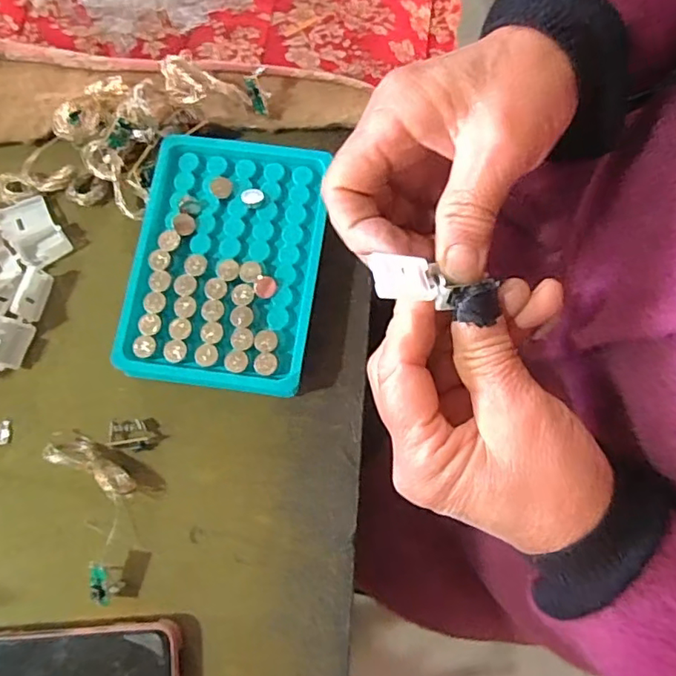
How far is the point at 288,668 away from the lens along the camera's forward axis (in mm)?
270

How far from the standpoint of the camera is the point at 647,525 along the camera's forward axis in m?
0.206

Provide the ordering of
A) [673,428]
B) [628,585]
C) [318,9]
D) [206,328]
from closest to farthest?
[628,585]
[673,428]
[206,328]
[318,9]

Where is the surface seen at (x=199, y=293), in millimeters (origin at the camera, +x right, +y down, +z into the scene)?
(-70, -23, 291)

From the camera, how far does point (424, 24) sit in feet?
1.160

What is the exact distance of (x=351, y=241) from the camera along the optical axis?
241 millimetres

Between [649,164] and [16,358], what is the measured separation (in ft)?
1.111

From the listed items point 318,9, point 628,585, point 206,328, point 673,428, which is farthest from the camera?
point 318,9

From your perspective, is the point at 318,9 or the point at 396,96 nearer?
the point at 396,96

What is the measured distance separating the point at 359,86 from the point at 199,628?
11.85 inches

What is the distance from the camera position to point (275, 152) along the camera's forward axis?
305 millimetres

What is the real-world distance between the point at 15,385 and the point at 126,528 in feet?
0.327

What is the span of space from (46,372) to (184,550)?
0.400 feet

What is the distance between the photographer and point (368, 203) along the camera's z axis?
241 millimetres

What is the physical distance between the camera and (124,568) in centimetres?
28.1

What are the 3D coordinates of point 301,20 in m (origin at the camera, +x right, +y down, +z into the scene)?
(-0.021, -0.192, 0.338)

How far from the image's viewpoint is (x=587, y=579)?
202 millimetres

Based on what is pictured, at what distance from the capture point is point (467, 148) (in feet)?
0.730

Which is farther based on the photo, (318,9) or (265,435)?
(318,9)

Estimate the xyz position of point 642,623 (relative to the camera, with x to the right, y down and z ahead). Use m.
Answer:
(0.112, 0.105, 0.198)

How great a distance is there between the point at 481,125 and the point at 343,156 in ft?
0.191

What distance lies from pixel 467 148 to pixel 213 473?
20.0 centimetres

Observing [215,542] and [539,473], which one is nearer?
[539,473]
